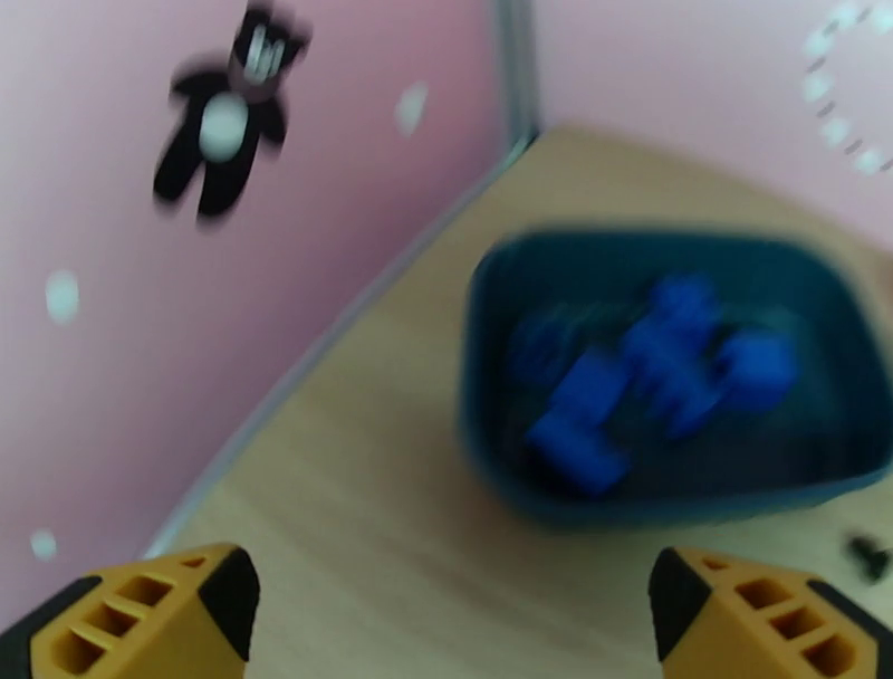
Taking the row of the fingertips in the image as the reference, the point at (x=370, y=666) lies below it.
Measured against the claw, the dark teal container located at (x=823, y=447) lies right.
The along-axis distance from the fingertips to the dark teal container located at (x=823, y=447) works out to 0.097 m.
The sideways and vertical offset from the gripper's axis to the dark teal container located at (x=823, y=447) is 0.223 m to the right and 0.063 m down.
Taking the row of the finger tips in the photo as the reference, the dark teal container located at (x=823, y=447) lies above it.
